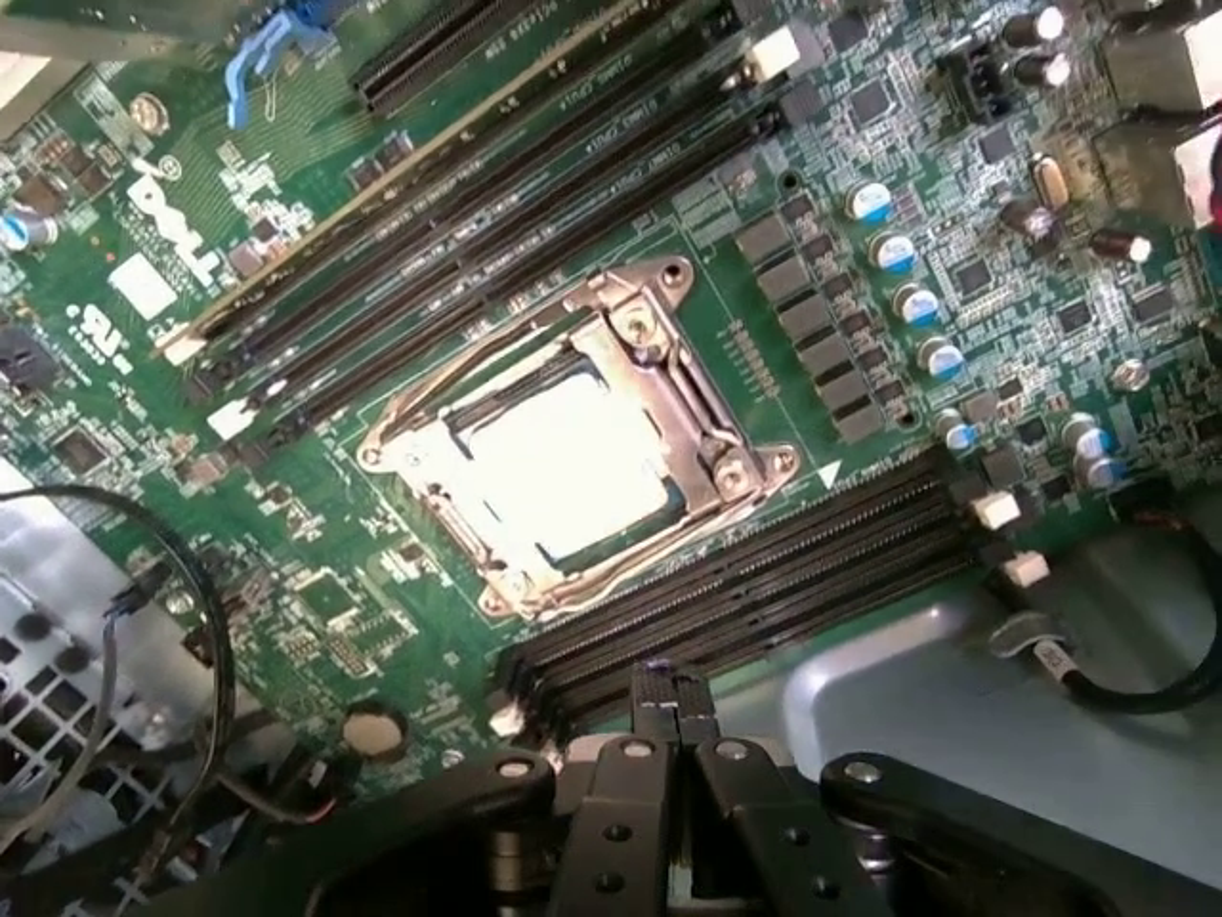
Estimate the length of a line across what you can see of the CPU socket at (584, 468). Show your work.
Real span ≈ 7.6 cm
Edges: (504, 325), (642, 569)
Apparent span = √((642 − 504)² + (569 − 325)²) = 280 px
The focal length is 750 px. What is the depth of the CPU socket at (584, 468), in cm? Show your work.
Distance from the camera = focal length × real span ÷ apparent span = 750 × 7.6 ÷ 280 = 20.4 cm
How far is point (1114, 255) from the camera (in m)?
0.16
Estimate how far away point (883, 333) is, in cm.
17.8
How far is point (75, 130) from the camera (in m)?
0.17
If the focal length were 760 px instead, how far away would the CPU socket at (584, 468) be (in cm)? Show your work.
Distance from the camera = focal length × real span ÷ apparent span = 760 × 7.6 ÷ 280 = 20.6 cm
